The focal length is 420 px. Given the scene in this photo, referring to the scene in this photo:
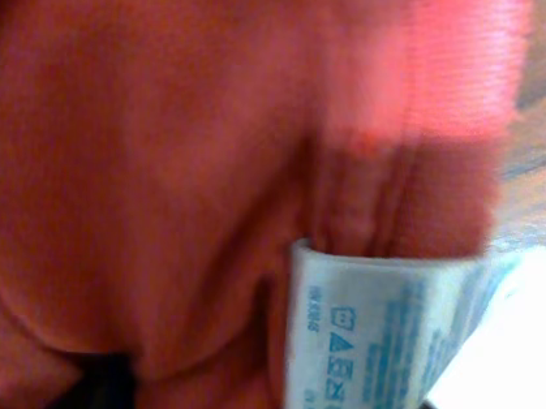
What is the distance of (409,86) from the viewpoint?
73 mm

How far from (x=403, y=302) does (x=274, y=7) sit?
0.053 metres

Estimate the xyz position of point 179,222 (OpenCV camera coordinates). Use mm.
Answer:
(-17, 3, 77)

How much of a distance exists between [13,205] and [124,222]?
0.88 inches

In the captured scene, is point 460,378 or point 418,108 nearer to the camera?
point 418,108

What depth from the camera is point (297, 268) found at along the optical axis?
0.222 ft

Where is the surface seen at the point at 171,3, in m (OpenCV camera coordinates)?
(-0.018, -0.036, 0.074)

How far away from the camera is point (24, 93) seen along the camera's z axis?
0.076 metres

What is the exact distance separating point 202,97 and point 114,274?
38 millimetres

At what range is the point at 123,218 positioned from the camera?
80 mm

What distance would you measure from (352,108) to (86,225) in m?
0.055

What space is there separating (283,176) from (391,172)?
1.8 cm

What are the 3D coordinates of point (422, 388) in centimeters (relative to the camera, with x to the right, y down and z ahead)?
(2.3, 2.8, 6.6)

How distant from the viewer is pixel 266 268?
76 millimetres

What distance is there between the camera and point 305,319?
0.065 meters

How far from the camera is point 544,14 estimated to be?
0.082 meters

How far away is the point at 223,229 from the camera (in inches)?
3.03

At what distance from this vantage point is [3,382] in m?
0.081

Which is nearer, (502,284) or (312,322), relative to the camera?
(312,322)

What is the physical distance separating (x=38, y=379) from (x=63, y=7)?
0.073 meters
